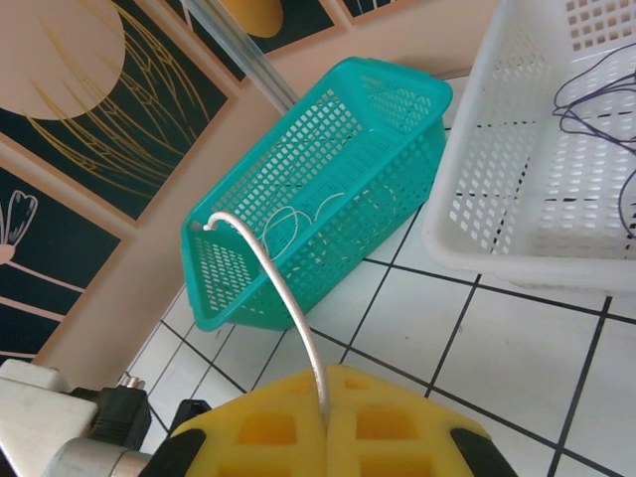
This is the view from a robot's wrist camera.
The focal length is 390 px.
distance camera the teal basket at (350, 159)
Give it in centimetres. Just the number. 58.5
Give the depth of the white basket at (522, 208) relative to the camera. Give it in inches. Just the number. 14.2
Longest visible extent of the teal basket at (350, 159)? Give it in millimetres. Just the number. 348
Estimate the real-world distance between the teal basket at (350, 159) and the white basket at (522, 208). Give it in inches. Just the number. 11.0
